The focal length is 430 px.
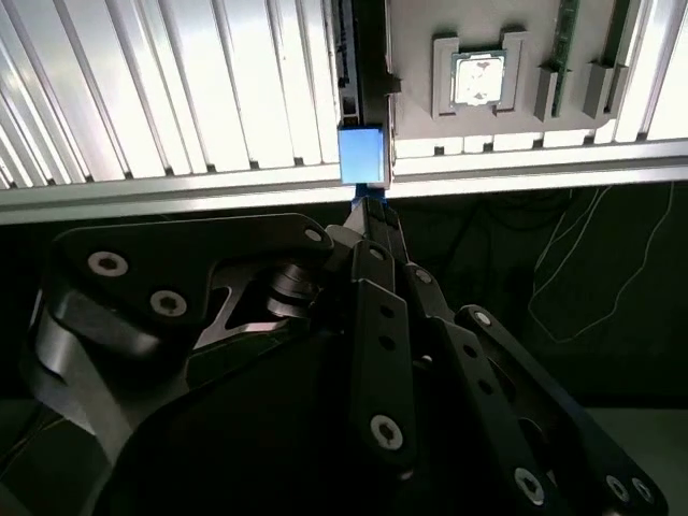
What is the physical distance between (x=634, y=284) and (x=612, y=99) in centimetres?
139.5

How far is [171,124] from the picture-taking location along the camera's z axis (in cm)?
35.7

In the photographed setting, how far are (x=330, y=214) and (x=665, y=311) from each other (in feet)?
4.022

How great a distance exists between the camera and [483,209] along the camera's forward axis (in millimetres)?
1292

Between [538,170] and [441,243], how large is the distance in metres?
1.012

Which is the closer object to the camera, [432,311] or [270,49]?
[432,311]

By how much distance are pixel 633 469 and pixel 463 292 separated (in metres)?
1.426

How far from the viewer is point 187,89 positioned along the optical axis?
0.341m

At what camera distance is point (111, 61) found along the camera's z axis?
0.332 m

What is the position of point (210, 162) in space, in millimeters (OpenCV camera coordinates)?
(-118, -83, 377)

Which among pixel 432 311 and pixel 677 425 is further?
pixel 677 425

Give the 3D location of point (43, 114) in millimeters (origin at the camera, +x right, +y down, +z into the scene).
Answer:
(-255, -121, 359)

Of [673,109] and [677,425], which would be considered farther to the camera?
[677,425]

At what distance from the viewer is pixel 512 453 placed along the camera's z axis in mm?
71

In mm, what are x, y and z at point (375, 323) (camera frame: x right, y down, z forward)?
(7, 14, 90)

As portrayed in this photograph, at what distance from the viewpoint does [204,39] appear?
0.319 metres

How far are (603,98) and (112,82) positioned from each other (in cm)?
37.3

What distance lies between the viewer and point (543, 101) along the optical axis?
0.992ft

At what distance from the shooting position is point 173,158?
0.374 meters

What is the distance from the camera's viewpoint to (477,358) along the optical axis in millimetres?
94

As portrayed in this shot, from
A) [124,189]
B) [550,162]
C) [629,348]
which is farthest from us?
[629,348]

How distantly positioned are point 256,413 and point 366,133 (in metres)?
0.148

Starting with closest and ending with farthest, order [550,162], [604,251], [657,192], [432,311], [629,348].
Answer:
[432,311] < [550,162] < [657,192] < [604,251] < [629,348]
